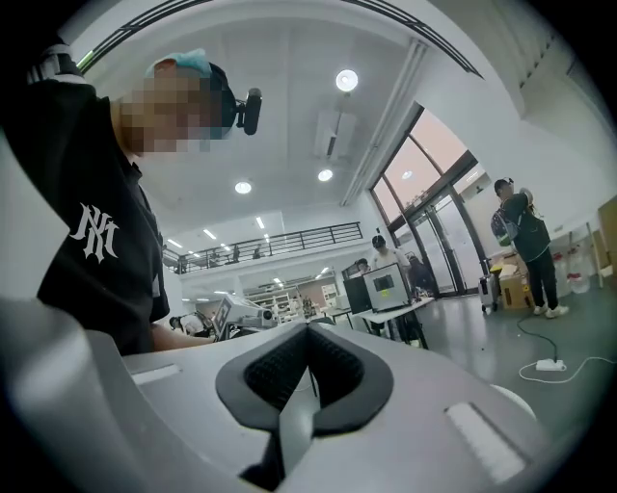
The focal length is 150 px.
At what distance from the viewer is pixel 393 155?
143.52 inches

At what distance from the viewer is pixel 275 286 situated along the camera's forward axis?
584.0cm

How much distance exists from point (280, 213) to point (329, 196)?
7.589 ft

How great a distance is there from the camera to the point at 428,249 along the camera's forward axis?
3326mm

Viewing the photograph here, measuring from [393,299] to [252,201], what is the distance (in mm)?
5802

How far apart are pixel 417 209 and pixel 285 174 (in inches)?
172.77

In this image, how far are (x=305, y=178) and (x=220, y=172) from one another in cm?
300.7

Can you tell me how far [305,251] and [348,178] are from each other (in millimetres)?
3463

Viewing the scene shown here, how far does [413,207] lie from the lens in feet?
11.560

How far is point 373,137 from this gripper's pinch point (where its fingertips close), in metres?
4.977

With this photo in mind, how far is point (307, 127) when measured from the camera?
3.492 metres

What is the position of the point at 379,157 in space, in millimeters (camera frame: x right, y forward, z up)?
(2182, 3821, 2920)

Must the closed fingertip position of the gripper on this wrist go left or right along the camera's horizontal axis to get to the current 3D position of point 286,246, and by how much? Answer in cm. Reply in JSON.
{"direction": "left", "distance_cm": 85.0}

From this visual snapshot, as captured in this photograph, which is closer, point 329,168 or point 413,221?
point 413,221

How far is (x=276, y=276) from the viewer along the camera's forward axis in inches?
234.87

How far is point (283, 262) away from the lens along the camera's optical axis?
17.325 feet

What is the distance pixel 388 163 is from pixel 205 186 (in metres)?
6.191

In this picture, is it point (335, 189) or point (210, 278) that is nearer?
point (210, 278)

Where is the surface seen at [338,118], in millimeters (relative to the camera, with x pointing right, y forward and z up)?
(803, 3086, 3561)

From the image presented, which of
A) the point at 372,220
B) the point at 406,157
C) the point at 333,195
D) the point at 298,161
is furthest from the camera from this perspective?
the point at 333,195

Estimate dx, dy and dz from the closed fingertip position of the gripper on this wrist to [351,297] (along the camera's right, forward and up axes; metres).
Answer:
(0.577, 1.772, -0.562)

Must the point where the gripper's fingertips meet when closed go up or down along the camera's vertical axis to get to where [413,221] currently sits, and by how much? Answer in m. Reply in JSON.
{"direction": "up", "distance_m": 0.919}

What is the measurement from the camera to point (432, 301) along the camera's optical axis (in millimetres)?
3070

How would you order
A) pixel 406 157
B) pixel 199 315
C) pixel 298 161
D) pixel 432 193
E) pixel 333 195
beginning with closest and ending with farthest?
pixel 199 315 < pixel 432 193 < pixel 406 157 < pixel 298 161 < pixel 333 195

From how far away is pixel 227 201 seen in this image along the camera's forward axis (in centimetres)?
512.5

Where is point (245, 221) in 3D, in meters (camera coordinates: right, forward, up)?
(-2.833, 6.158, 1.317)

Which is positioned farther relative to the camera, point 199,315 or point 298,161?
point 298,161
